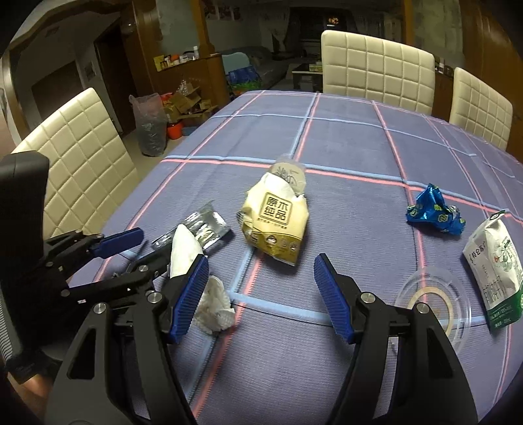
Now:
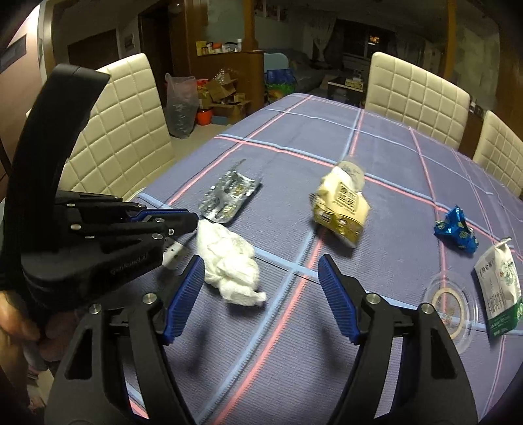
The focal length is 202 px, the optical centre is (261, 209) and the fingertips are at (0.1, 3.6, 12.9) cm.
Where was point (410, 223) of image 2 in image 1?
[375, 215]
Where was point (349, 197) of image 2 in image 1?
[279, 208]
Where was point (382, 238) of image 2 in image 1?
[341, 241]
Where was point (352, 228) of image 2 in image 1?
[285, 245]
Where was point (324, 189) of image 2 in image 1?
[247, 206]
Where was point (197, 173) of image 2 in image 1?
[143, 205]
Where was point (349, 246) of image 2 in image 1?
[288, 264]
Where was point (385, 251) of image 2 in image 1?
[346, 256]
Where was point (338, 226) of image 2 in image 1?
[267, 246]
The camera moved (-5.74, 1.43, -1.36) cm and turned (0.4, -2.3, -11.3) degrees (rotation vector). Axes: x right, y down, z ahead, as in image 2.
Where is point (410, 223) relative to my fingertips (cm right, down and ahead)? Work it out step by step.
Match in image 1: (375, 215)
Lens distortion: too large to triangulate
Depth by eye ~ 18.6 cm
Right of the camera ~ 17.3 cm
Down from the camera ~ 1.5 cm
Offset = (right, down, depth) - fingertips = (17.3, 1.5, 18.6) - (0.1, 3.6, 12.9) = (17.2, -2.1, 5.7) cm
Between the fingers? no
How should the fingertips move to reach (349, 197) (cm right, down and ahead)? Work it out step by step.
Match in image 1: (279, 208)
Lens distortion: too large to triangulate
Depth by eye ~ 16.4 cm
Right of the camera ~ 7.7 cm
Down from the camera ~ -1.1 cm
Offset = (right, down, depth) - fingertips = (7.7, -1.1, 16.4) - (0.1, 3.6, 12.9) = (7.6, -4.7, 3.5) cm
Between the fingers? no
